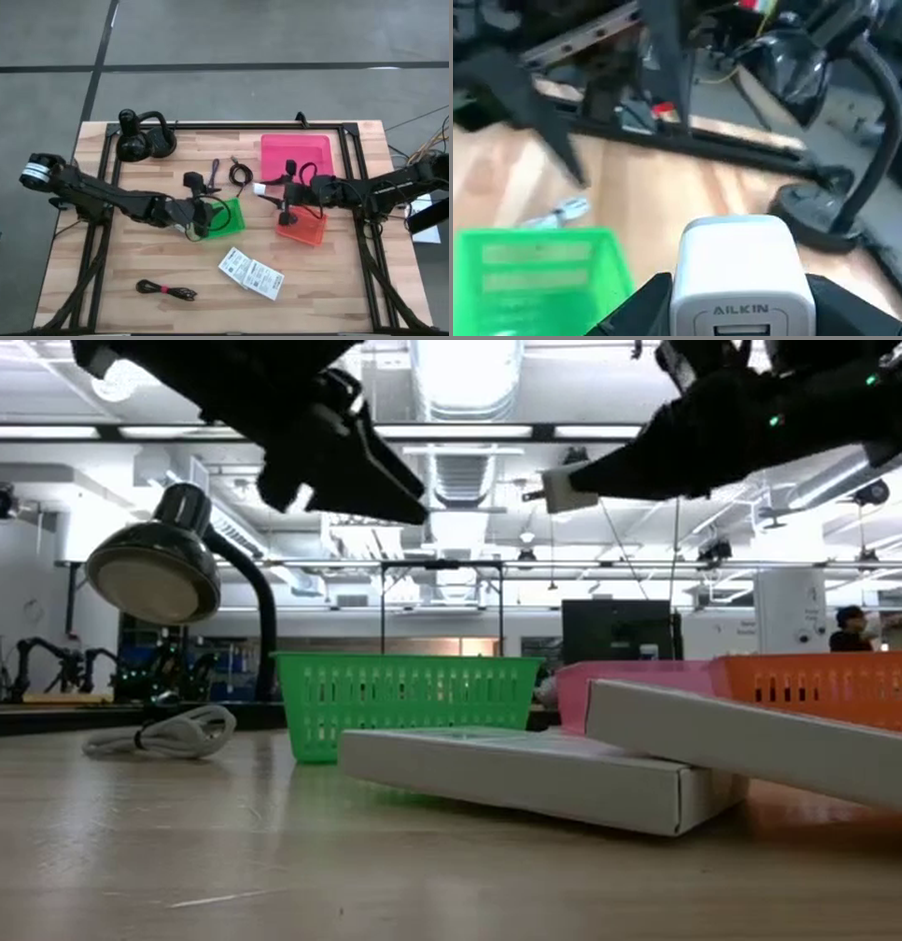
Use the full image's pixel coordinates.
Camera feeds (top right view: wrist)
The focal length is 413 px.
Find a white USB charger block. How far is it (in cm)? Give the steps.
Position in the image: (743, 306)
Edges: (670, 307), (814, 307)
Span in pixels = 814 - 670 = 144 px
Physical span ≈ 3.0 cm
Depth = focal length × physical span / span in pixels = 413 × 3.0 / 144 = 8.6 cm
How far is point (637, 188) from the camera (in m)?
0.514
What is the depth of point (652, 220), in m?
0.467
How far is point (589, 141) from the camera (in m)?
0.577
